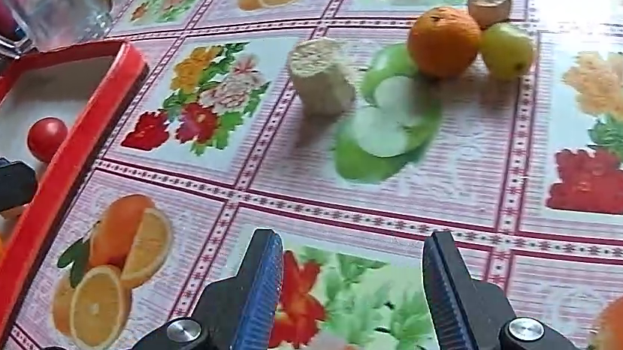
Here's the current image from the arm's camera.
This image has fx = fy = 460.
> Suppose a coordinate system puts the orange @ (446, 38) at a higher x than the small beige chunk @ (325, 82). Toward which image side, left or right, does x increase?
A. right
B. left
A
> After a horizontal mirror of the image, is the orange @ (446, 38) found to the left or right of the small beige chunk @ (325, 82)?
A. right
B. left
B
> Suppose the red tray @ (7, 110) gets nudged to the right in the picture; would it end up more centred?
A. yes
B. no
A
